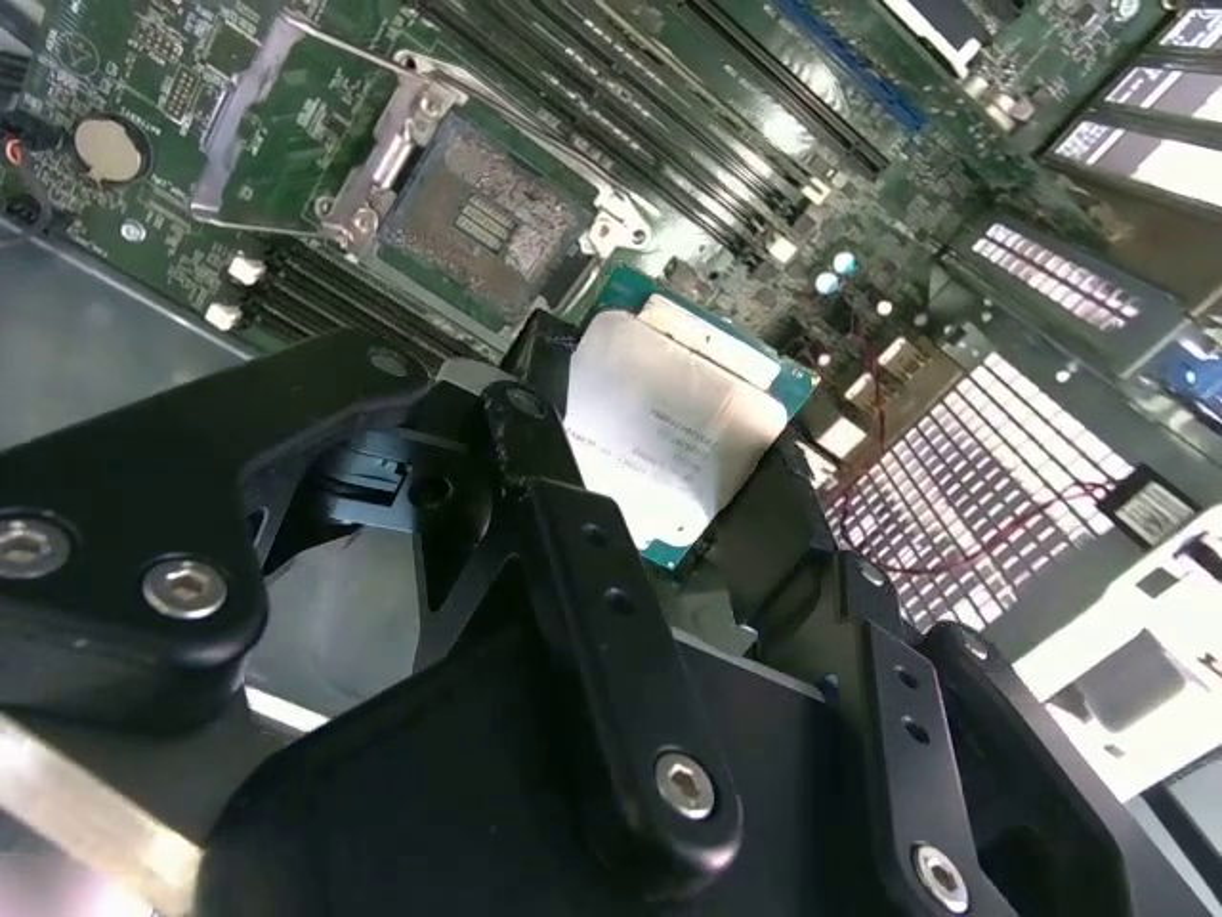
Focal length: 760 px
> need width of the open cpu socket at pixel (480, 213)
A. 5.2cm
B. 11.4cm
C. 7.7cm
C. 7.7cm
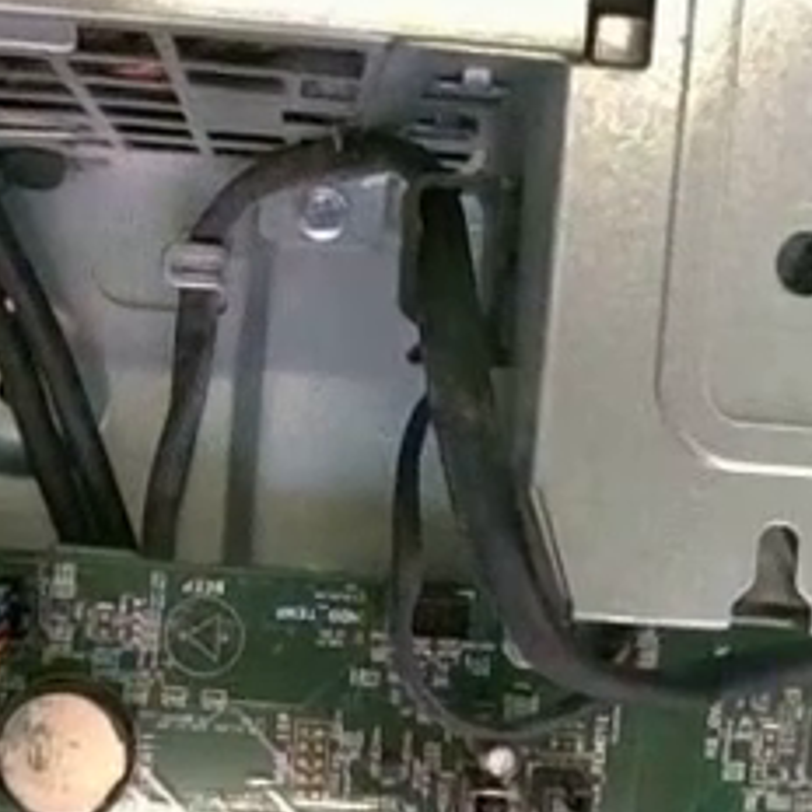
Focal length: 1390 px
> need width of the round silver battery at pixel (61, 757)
2.1cm
